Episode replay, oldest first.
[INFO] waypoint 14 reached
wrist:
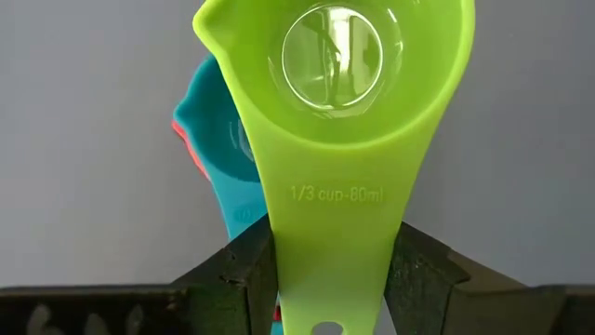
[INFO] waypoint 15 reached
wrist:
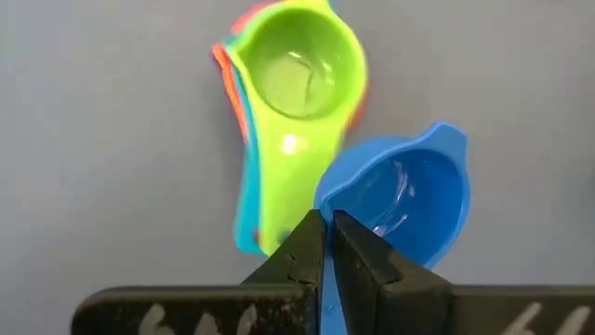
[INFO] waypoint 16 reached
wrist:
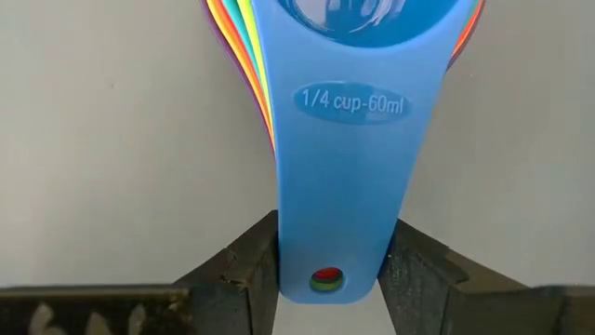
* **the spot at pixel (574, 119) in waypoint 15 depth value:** 28.1 centimeters
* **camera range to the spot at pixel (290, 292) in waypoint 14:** 9.8 centimeters
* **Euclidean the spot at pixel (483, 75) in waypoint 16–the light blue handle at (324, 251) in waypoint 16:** 12.0 centimeters
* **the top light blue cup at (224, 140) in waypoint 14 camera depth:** 13.6 centimeters
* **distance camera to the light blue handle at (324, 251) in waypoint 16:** 8.6 centimeters
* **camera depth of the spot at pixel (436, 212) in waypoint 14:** 17.9 centimeters
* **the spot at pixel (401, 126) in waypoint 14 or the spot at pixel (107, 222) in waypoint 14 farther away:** the spot at pixel (107, 222) in waypoint 14
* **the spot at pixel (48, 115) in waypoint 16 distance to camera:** 13.3 centimeters
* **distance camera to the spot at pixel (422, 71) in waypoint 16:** 6.3 centimeters
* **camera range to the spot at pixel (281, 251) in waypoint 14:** 9.1 centimeters
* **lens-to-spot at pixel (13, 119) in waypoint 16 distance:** 13.2 centimeters
